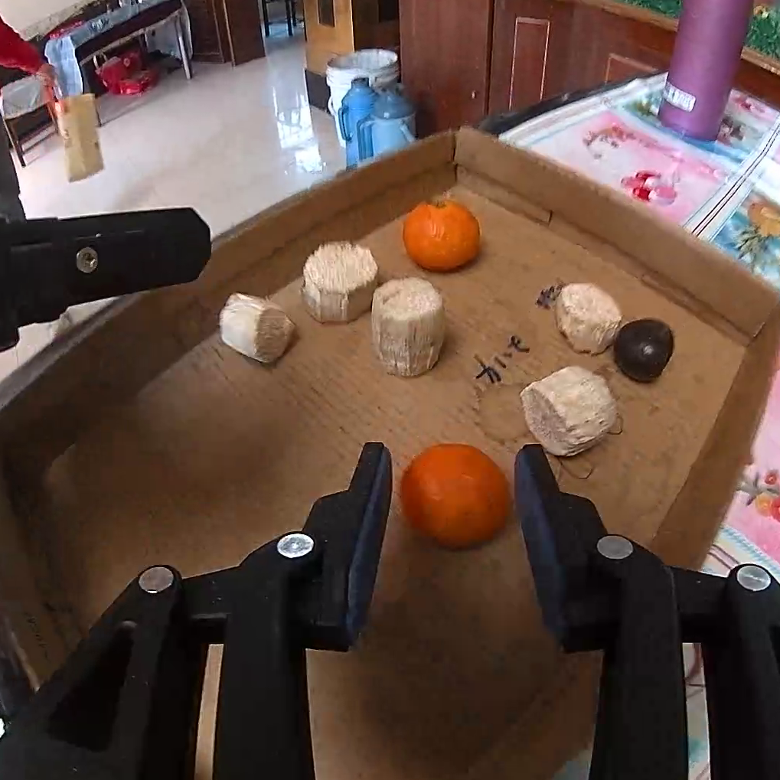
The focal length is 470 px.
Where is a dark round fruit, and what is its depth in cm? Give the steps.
Pixel: (642, 347)
Opposite edges: (643, 318), (643, 383)
Apparent size = 383 − 318 = 65 px
Actual size ≈ 2.6 cm
Depth = focal length × actual size / apparent size = 470 × 2.6 / 65 = 18.8 cm
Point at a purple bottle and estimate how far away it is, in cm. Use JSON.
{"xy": [709, 28], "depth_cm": 28.8}
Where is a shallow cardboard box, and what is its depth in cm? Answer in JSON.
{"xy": [755, 334], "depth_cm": 19.0}
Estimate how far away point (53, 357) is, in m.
0.143
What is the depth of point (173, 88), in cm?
264.8
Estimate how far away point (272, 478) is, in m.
0.153
